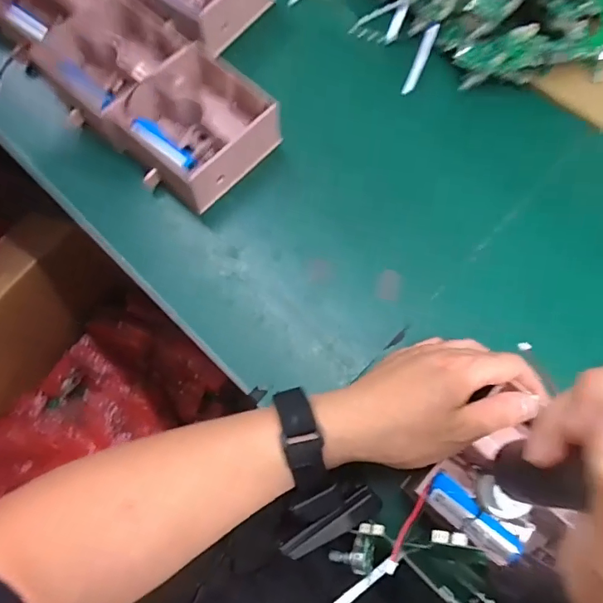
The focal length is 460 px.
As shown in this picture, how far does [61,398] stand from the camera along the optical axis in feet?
3.16

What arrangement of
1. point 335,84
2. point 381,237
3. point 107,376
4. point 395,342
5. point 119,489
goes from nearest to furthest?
point 119,489 < point 395,342 < point 381,237 < point 335,84 < point 107,376

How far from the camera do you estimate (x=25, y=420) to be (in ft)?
3.19

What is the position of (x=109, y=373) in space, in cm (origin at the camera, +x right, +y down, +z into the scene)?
(-40.6, 15.3, 98.6)

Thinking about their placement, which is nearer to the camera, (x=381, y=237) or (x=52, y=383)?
(x=381, y=237)

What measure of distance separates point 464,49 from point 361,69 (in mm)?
99

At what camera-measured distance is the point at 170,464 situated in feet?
0.93

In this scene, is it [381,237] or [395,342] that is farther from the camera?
[381,237]

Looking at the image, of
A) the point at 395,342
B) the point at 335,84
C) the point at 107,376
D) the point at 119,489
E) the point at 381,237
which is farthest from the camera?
the point at 107,376

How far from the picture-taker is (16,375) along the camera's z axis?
0.92m

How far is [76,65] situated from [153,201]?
0.14 m

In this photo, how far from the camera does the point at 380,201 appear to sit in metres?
0.43

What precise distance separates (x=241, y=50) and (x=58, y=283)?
652 millimetres

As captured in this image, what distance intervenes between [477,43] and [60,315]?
876 mm

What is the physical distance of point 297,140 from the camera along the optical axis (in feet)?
1.48

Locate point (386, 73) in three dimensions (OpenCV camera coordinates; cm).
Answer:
(8.5, -23.0, 46.8)

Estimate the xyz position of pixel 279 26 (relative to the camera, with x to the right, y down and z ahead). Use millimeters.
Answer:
(-22, -281, 475)

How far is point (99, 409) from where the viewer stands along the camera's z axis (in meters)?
0.94

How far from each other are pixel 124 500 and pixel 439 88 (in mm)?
446

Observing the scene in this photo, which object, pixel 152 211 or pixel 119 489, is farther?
pixel 152 211

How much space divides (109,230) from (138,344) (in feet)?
2.18

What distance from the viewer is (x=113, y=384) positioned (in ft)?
3.19

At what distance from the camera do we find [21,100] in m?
0.43
